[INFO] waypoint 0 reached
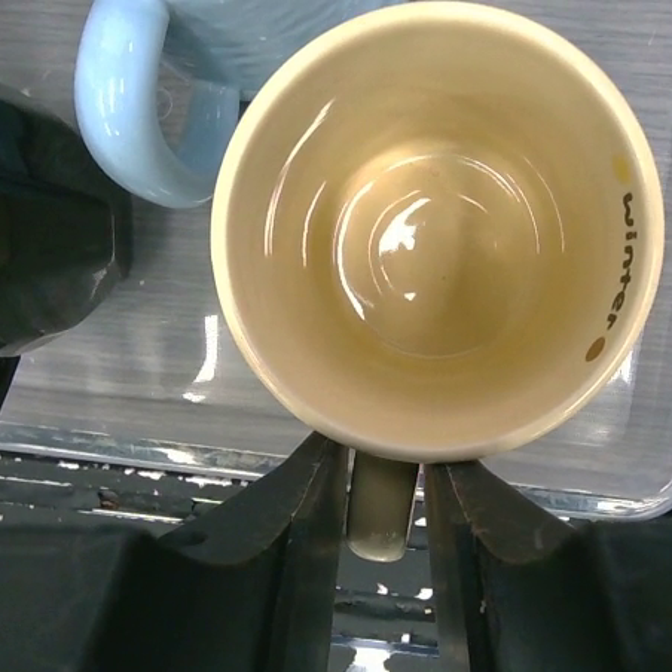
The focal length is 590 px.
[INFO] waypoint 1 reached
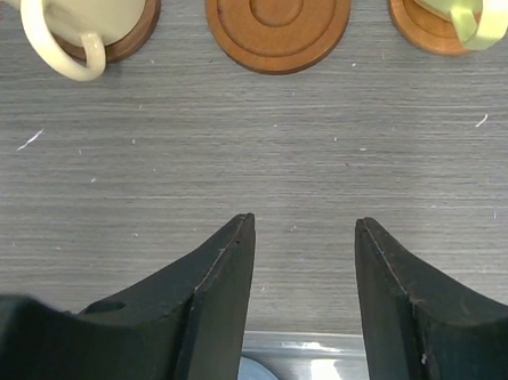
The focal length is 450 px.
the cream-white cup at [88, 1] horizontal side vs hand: left
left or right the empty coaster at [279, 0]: left
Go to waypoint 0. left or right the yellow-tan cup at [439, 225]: right
